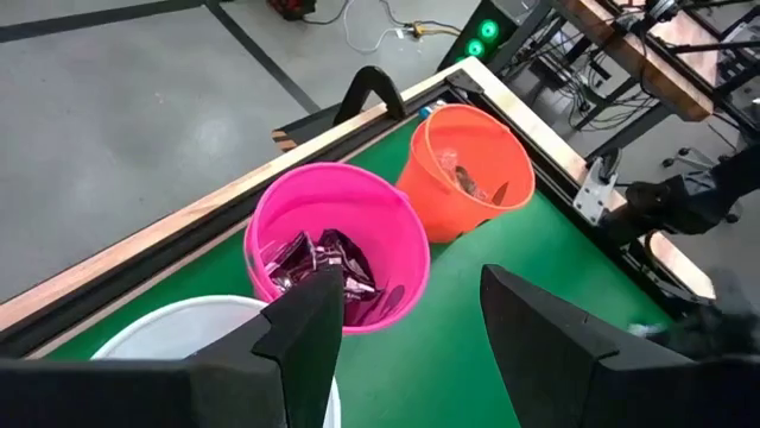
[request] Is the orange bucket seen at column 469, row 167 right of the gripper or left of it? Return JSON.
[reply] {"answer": "right"}
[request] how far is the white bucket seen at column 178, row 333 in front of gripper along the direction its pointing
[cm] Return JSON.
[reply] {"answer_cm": 10.0}
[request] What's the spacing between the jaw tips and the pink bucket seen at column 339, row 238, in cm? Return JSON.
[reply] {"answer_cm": 29.0}
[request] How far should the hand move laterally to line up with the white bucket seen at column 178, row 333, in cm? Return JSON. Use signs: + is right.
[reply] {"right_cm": -13.6}
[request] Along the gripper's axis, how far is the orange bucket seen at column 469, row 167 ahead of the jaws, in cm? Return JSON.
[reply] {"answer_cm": 40.9}
